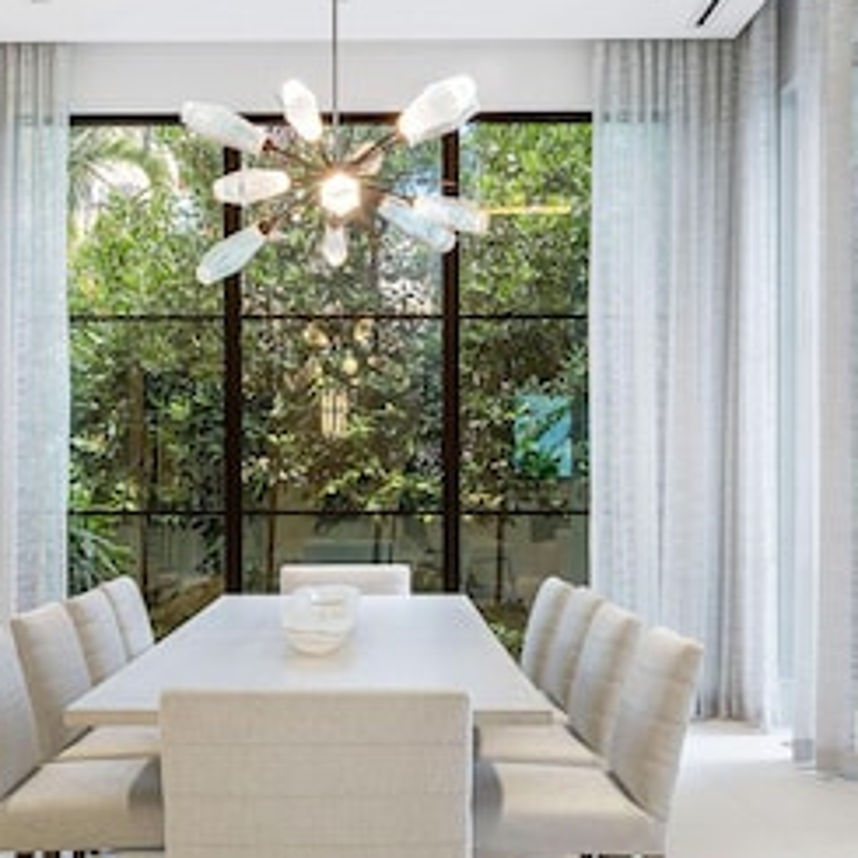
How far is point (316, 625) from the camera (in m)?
3.60
